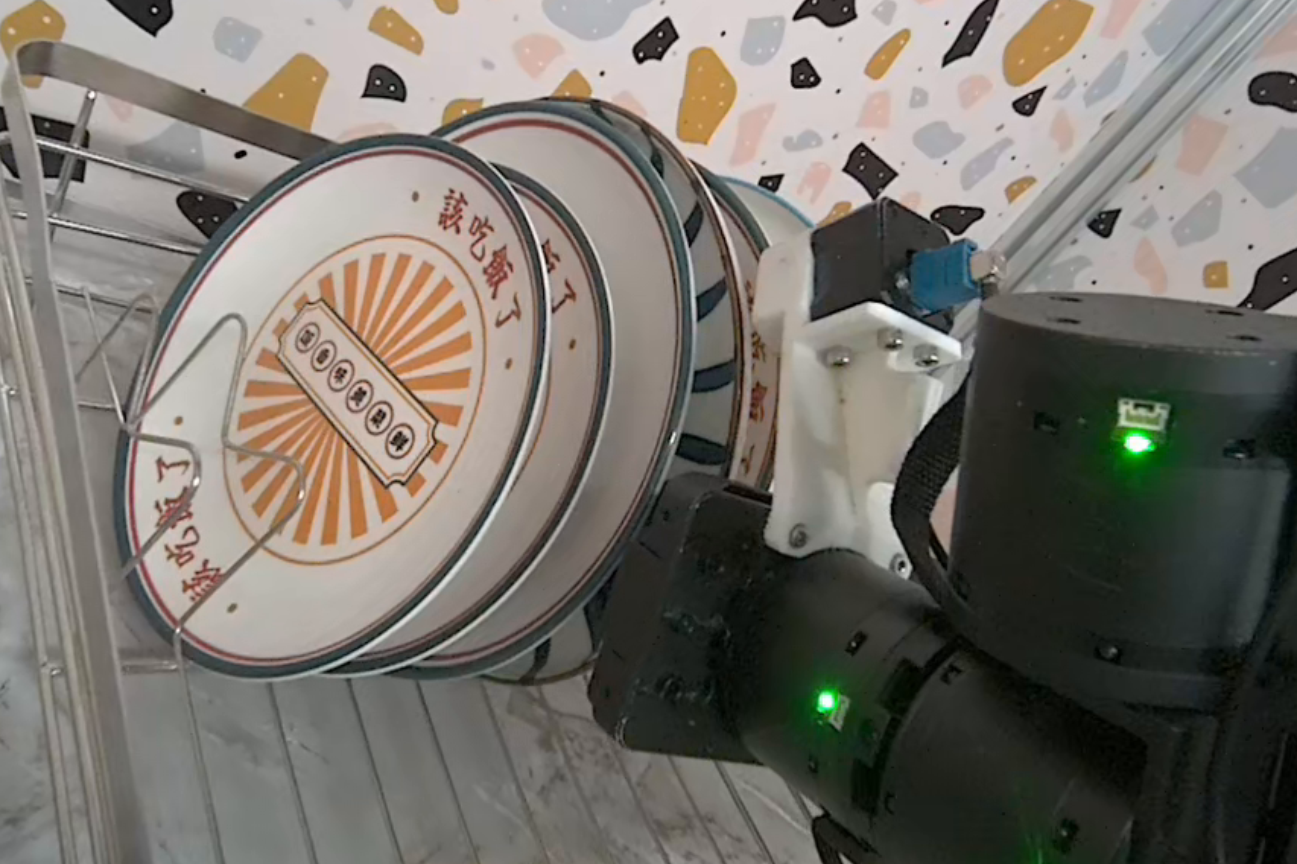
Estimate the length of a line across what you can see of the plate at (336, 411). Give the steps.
Physical size ≈ 17.7 cm
Opposite edges: (259, 675), (415, 137)
Size in pixels = sqrt((415 - 259)^2 + (675 - 137)^2) = 560 px
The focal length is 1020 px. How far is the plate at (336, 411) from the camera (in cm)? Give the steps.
Distance = focal length * physical size / size in pixels = 1020 * 17.7 / 560 = 32.2 cm
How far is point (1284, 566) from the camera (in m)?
0.16
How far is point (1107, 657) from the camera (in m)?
0.17
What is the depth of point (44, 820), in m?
0.29
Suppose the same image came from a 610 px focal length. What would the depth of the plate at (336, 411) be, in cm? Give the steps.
Distance = focal length * physical size / size in pixels = 610 * 17.7 / 560 = 19.3 cm
